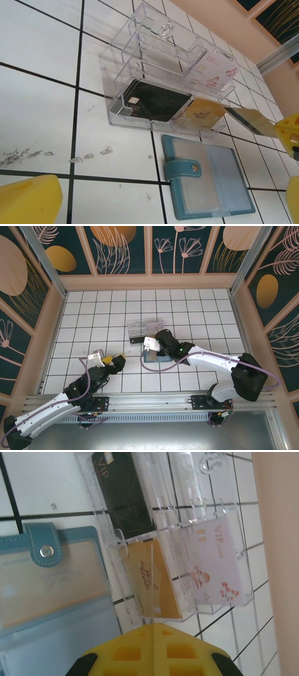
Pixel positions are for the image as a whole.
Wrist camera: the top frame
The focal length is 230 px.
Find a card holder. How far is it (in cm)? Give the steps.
Location: (209, 178)
Opposite edges: (205, 144), (211, 217)
Size in pixels = √((211 - 205)² + (217 - 144)²) = 73 px
Physical size ≈ 10.0 cm
Distance from the camera = focal length × physical size / size in pixels = 230 × 10.0 / 73 = 31.5 cm
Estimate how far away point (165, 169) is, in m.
0.27
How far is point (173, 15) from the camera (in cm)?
57.7
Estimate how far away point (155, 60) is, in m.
0.40
